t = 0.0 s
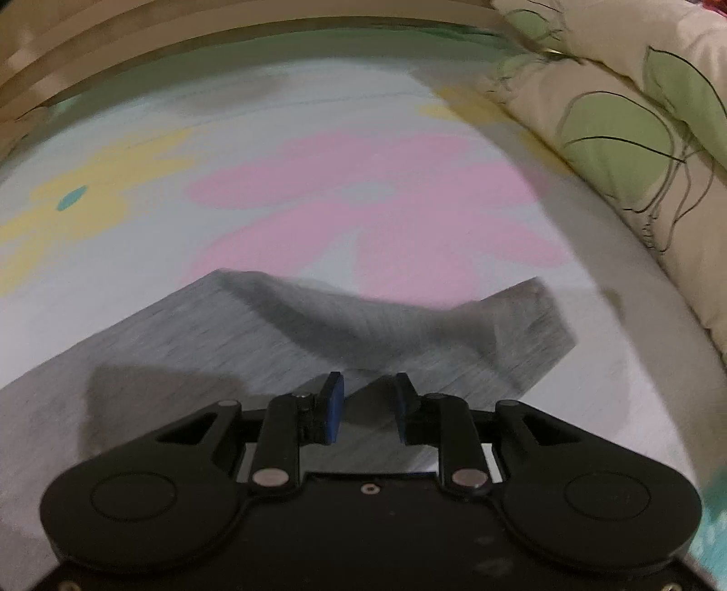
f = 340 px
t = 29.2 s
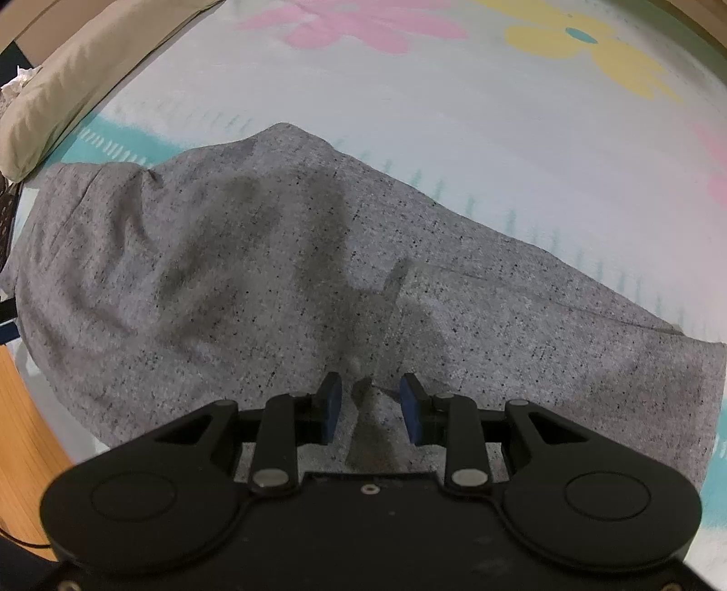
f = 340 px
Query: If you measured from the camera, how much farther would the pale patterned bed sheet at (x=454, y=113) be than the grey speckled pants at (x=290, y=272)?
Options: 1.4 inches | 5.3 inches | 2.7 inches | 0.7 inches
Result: 2.7 inches
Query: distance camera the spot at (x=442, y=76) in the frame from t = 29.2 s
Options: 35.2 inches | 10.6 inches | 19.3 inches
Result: 10.6 inches
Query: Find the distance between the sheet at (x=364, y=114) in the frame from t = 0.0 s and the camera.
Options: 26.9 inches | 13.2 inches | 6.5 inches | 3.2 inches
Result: 13.2 inches
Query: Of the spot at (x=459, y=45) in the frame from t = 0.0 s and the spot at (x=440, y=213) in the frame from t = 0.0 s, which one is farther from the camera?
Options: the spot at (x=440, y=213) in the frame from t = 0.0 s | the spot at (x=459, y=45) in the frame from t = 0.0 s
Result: the spot at (x=459, y=45) in the frame from t = 0.0 s
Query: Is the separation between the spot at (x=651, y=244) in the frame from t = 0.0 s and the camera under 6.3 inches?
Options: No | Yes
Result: No
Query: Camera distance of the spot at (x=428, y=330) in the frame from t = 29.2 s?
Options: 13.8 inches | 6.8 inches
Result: 6.8 inches
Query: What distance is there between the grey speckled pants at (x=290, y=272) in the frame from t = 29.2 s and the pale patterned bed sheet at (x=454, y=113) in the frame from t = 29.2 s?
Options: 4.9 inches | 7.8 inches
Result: 7.8 inches
